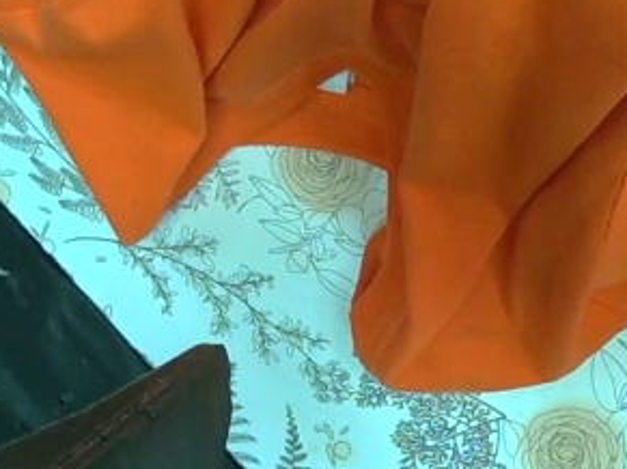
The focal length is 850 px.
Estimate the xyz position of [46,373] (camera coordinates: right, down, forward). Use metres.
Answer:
(-0.112, 0.059, 0.376)

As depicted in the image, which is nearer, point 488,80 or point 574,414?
point 488,80

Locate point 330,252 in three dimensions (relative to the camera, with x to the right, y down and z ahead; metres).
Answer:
(0.007, 0.007, 0.331)

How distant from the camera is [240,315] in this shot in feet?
1.134

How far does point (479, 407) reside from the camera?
32.4 centimetres

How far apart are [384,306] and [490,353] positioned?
42mm

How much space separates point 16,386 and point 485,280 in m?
0.216

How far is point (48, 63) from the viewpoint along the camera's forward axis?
0.939 ft

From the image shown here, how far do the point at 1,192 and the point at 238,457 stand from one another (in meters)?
0.145

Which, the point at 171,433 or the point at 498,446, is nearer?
the point at 171,433

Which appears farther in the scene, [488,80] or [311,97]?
[311,97]

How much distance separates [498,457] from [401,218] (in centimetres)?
12.0

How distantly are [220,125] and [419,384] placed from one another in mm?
117

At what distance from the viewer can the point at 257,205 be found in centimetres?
33.6

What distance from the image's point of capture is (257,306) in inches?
13.50

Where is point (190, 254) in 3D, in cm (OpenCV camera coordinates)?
(-4.8, 0.8, 34.7)

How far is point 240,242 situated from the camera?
341mm

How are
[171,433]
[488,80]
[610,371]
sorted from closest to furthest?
[171,433]
[488,80]
[610,371]

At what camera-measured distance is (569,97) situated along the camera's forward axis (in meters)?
0.201

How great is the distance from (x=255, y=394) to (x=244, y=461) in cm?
3.0

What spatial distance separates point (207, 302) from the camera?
349 millimetres

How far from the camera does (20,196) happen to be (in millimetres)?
363

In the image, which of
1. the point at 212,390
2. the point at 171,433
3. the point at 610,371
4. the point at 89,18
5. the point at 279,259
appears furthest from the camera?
the point at 279,259
